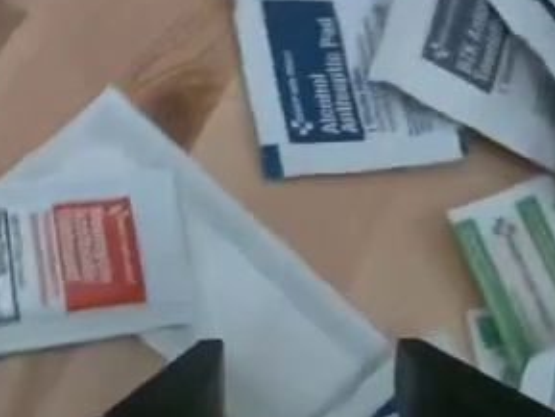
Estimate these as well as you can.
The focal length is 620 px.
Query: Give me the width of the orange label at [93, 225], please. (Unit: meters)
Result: 0.015 m
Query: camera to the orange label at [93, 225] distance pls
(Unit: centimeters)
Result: 12.2 cm
